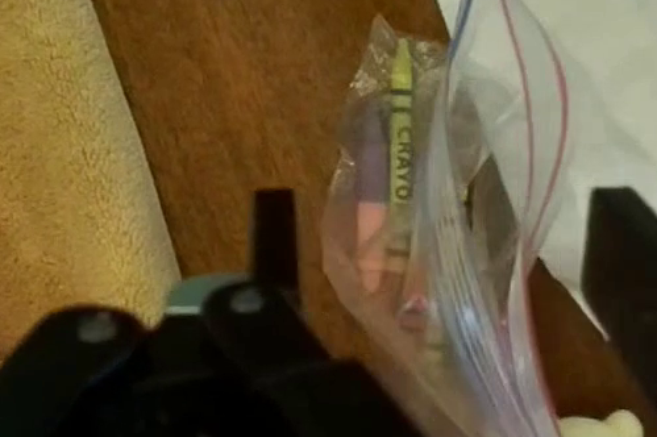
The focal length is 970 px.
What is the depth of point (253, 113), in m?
0.363
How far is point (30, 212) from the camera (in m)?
0.370
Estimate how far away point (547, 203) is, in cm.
32.6
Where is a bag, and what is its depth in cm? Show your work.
Position in the image: (456, 136)
Opposite edges: (331, 193), (562, 197)
Span in the image = sqrt((562 - 331)**2 + (197 - 193)**2) = 231 px
True span ~ 8.0 cm
Depth = focal length * true span / span in the image = 970 * 8.0 / 231 = 33.6 cm
